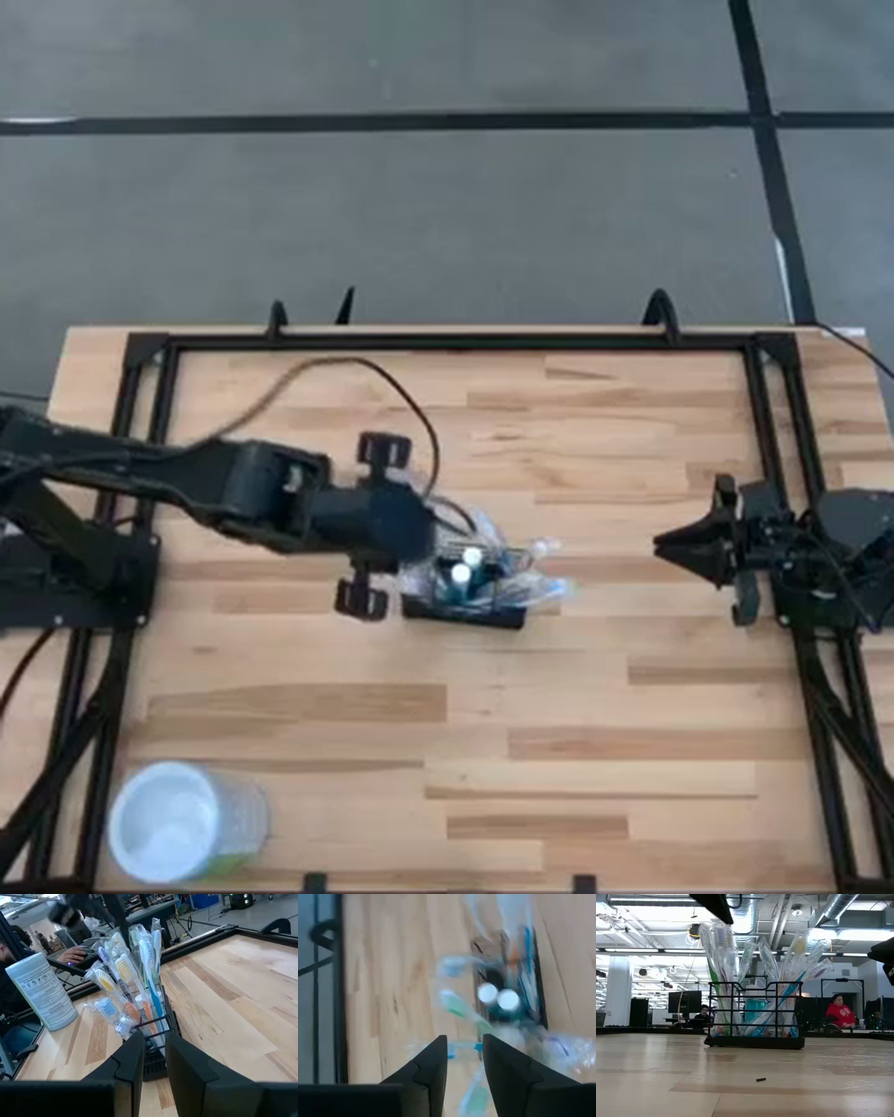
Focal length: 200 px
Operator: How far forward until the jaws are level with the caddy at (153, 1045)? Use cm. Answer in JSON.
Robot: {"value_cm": 13.4}
